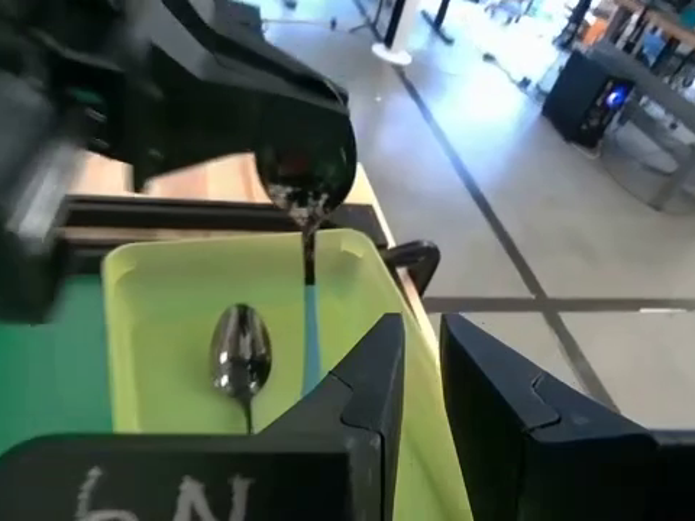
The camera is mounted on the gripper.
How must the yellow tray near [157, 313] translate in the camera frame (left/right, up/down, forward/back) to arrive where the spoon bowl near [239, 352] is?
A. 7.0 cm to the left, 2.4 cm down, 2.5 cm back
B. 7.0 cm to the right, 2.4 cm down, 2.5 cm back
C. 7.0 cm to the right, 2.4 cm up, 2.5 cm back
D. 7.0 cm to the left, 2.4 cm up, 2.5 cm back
B

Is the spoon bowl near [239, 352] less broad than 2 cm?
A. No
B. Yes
A

